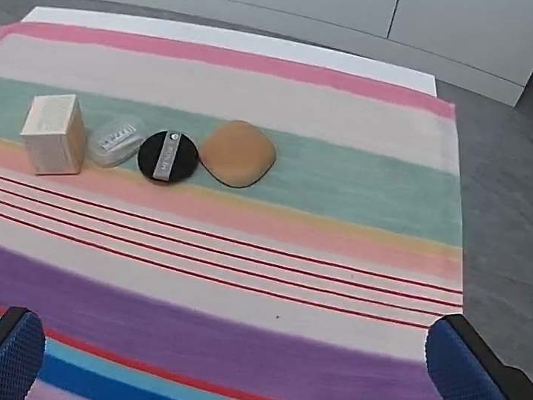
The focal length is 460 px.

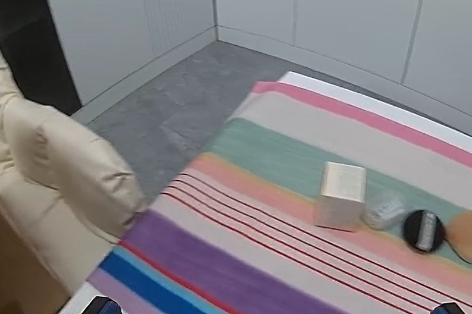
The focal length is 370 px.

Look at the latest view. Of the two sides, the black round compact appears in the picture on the right.
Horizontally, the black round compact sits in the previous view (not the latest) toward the left.
